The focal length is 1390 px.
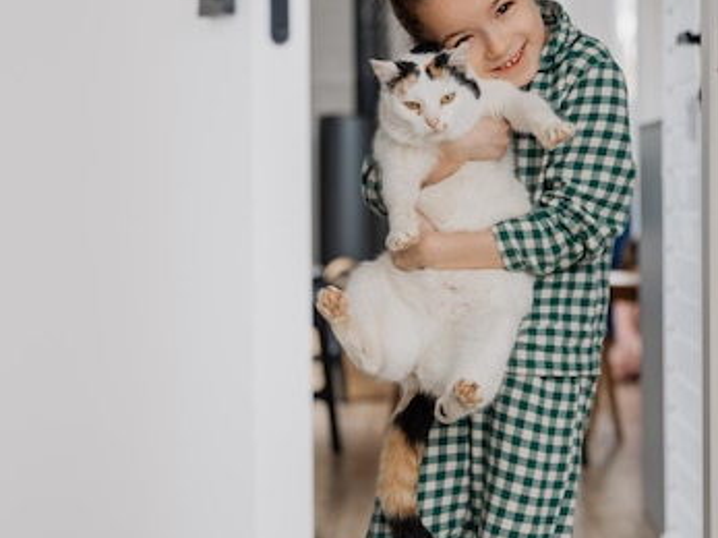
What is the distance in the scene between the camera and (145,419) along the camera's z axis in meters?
1.57

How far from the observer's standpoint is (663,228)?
339cm

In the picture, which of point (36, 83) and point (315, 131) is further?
point (315, 131)

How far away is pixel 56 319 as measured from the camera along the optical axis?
1709 mm

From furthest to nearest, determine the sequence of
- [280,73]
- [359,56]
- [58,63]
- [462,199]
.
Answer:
[359,56] → [462,199] → [58,63] → [280,73]

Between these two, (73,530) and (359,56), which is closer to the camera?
(73,530)

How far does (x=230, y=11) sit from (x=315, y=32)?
16.0 feet

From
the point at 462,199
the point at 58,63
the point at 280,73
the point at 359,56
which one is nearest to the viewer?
the point at 280,73

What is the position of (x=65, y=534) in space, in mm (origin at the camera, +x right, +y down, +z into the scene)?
(-355, 321, 1713)

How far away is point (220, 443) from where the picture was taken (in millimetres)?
1471

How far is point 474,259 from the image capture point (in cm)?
195

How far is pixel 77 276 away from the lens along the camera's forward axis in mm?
1666

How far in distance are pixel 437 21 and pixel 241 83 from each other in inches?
27.6

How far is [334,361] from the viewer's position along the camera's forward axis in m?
4.85

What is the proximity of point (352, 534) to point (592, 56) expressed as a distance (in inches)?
78.9

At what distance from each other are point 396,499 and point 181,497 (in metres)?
0.55

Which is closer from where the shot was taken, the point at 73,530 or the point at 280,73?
the point at 280,73

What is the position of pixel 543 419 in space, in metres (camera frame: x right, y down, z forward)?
(0.27, 0.22, 2.01)

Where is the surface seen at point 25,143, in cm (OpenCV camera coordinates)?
(-42, -16, 175)

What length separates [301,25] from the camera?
1394 millimetres

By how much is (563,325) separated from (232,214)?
2.44ft

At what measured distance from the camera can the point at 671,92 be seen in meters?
3.28

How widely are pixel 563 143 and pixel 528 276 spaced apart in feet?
0.64
